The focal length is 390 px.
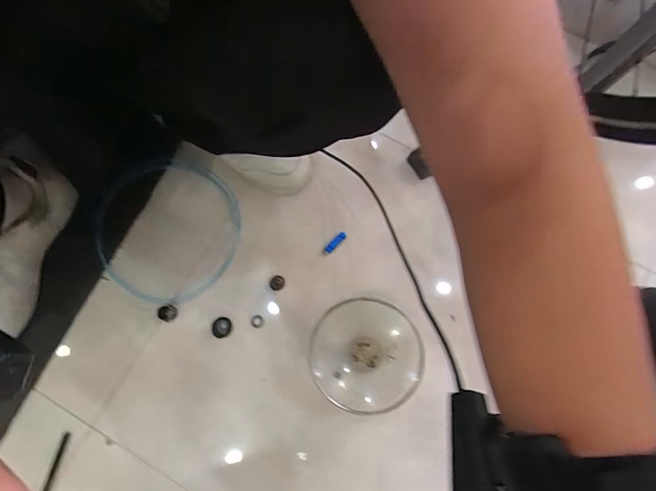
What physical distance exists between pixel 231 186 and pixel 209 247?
10.2 centimetres

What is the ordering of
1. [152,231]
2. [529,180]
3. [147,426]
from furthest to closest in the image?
1. [152,231]
2. [147,426]
3. [529,180]

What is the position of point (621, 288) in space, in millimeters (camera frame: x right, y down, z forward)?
(137, 20, 187)

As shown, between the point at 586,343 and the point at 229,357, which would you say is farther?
the point at 229,357

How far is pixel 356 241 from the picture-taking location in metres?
0.586

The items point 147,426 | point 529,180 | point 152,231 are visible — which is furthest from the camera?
point 152,231

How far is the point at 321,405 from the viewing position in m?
0.544

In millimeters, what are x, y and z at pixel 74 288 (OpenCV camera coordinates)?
(-381, 65, 561)

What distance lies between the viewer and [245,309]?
1.847 feet

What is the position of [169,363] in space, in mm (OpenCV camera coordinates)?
(-229, 170, 539)

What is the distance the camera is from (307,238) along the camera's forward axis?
59.5cm

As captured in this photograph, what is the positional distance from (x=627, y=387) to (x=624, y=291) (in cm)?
4.4

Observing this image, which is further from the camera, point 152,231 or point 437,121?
point 152,231

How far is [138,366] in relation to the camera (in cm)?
54.0

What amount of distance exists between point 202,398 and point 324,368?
0.580 feet

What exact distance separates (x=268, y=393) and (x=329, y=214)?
28.1 cm

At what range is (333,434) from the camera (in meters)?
0.538

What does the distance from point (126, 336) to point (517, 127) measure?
0.565 meters

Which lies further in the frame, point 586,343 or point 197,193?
point 197,193

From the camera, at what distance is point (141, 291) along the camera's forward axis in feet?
1.856

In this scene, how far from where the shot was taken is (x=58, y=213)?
1.816 feet

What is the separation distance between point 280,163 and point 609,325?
0.456 metres

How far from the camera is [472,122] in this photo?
188 mm
